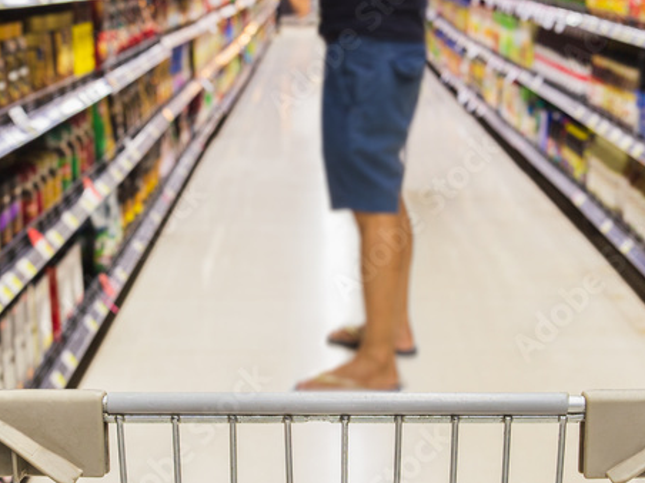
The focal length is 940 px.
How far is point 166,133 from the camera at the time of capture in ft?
17.4

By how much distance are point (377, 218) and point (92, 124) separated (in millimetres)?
1259

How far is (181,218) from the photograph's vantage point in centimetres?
484

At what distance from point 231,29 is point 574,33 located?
4336mm

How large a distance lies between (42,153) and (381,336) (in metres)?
1.20

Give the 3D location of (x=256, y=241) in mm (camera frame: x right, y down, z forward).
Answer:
(-317, 1, 4439)

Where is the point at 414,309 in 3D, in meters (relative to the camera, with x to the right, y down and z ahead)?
(0.35, 0.26, 3.61)

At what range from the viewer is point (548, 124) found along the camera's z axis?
5533 millimetres

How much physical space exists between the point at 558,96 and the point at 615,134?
1.02 m

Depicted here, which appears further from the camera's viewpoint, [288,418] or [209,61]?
[209,61]

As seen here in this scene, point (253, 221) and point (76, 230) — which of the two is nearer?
point (76, 230)

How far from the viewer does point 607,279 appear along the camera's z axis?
3963 mm

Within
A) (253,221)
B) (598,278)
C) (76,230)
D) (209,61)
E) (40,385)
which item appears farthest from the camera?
(209,61)

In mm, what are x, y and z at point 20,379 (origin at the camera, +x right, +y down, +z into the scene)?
(-818, 375, 2489)

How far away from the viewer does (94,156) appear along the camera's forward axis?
3.46 meters

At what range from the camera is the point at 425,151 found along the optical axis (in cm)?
644

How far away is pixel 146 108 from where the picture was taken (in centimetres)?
446

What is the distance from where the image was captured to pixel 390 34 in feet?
9.01

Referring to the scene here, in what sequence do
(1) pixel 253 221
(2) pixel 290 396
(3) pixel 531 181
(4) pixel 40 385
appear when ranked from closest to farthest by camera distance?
1. (2) pixel 290 396
2. (4) pixel 40 385
3. (1) pixel 253 221
4. (3) pixel 531 181

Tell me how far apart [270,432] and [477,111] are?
530cm

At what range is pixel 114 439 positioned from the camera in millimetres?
2308

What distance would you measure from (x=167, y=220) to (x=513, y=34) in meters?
2.87
